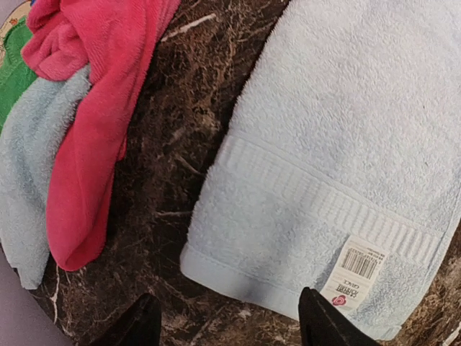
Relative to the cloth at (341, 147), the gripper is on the left.
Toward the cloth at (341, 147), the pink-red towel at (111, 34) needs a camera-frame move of 0.131 metres to the right, 0.062 metres down and 0.019 metres forward.
